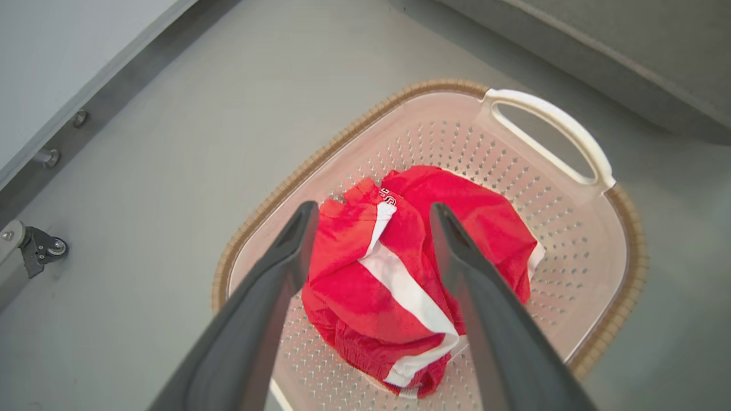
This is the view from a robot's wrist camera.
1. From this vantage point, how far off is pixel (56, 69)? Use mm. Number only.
399
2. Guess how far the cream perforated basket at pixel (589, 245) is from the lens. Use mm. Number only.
227
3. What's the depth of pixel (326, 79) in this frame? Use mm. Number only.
457
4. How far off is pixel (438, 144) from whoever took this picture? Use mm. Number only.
310
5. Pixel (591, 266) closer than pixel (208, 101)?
Yes.
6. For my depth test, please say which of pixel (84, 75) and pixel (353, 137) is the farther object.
pixel (84, 75)
